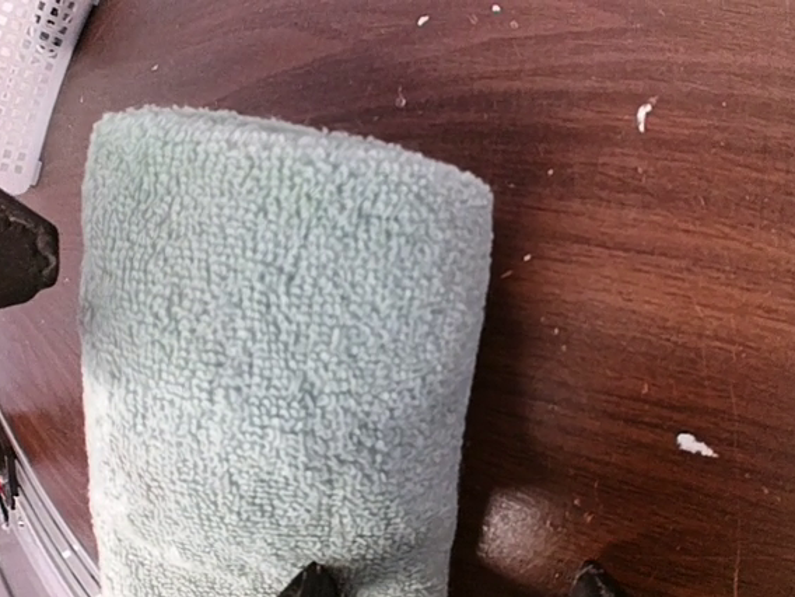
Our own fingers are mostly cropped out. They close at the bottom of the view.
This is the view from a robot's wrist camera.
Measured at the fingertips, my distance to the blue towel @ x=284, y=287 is 2.8 inches.
